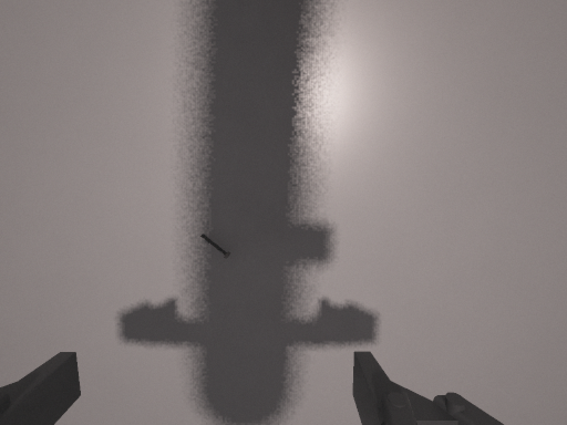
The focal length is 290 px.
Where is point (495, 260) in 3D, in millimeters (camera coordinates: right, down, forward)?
(143, 32, 193)

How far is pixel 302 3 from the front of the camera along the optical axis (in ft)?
0.561

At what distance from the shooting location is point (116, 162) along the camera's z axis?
0.619 ft

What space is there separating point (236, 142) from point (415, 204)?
124 mm

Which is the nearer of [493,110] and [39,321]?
[493,110]

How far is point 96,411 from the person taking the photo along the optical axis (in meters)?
0.220

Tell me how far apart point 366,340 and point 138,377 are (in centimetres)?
17.0

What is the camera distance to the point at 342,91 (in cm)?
17.8

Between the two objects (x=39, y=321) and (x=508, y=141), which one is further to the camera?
(x=39, y=321)

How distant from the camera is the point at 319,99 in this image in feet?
0.588

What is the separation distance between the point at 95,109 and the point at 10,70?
0.057m

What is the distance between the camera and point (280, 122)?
7.17 inches

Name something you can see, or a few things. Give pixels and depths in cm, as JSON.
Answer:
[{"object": "bolt", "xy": [214, 245], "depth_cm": 19.3}]

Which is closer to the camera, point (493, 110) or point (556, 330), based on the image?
point (493, 110)

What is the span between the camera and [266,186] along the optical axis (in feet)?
0.620

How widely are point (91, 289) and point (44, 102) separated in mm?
128

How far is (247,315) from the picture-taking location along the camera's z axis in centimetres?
20.4

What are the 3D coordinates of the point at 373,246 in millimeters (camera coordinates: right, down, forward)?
(61, 23, 194)
